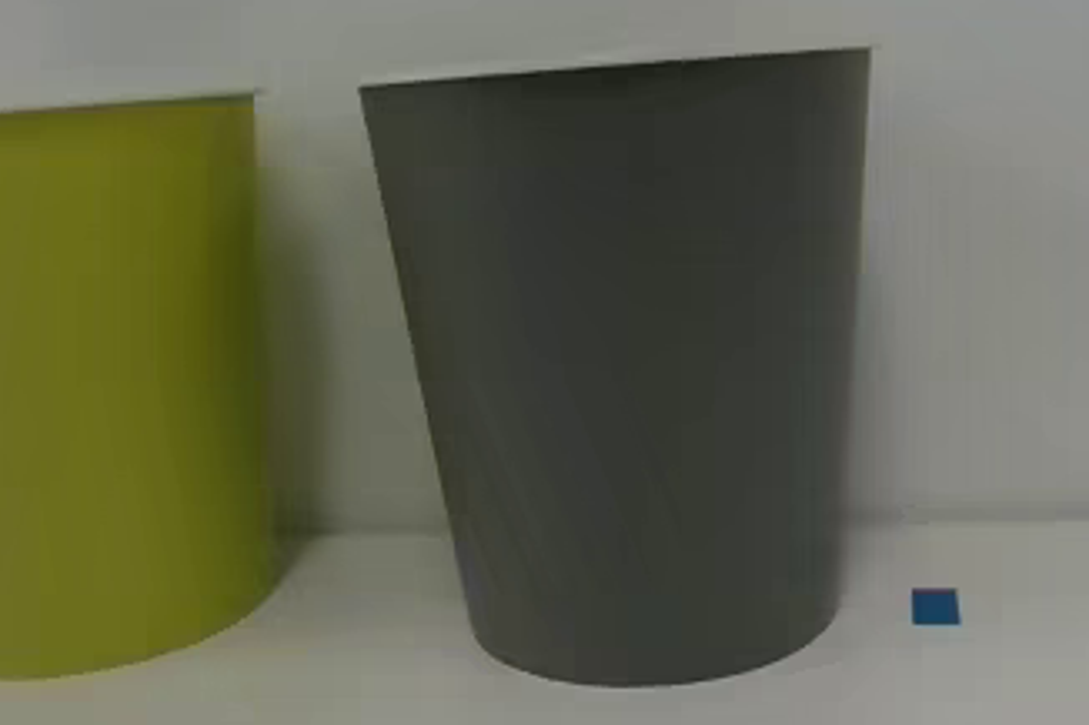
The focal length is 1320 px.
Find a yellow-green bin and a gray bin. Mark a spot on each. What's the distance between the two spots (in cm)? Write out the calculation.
Yellow-green bin: pixel (45, 392), depth ≈ 50.2 cm
Gray bin: pixel (636, 355), depth ≈ 45.2 cm
Gap across the image ≈ 22.7 cm
Depth gap = 50.2 - 45.2 = 5.0 cm
Straight-line distance = √(gap across the image² + depth gap²) = √(22.7² + 5.0²) = 23.2 cm
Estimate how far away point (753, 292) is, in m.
0.46
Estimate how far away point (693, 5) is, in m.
0.60
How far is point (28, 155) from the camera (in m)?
0.47
